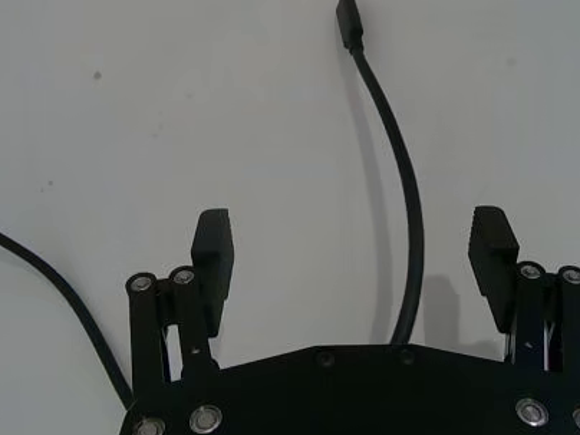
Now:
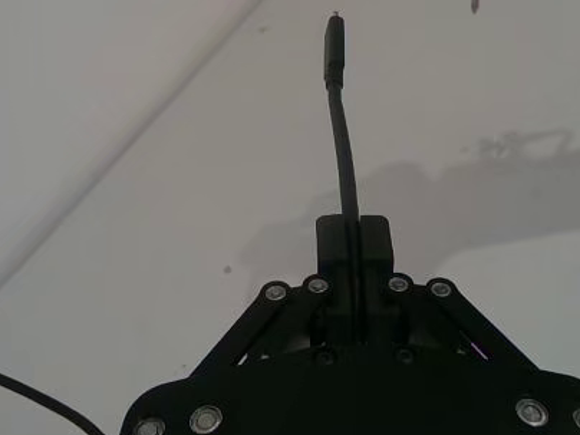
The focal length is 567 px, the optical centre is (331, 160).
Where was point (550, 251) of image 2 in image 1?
[449, 14]
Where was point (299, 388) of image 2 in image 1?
on the gripper
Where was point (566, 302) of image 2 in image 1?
[459, 70]
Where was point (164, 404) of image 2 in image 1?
on the gripper
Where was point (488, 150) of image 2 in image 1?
out of view
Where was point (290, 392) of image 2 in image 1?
on the gripper
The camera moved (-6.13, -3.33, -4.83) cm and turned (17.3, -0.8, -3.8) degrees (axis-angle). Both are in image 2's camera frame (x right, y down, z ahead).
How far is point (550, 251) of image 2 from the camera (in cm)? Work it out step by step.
In image 1: (449, 14)
Lens distortion: small
Corrected for the turn = (449, 14) rotated by (-17.3, 0.8, 3.8) degrees = (457, 196)
Disparity in x = 457 − 550 = -93 px
Pixels from centre = 457 − 331 = 126 px
Depth = (focal length × move right − pixels from centre × move ahead) ÷ disparity = (567 × (-6.13) − 126 × (-4.83)) ÷ (-93) = (-3475.71 − (-608.58)) ÷ (-93) = -2867.13 ÷ (-93) = 30.8 cm
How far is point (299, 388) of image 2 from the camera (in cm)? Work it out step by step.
In image 1: it moves with the camera, so can't triangulate
Depth ≈ 10.9 cm
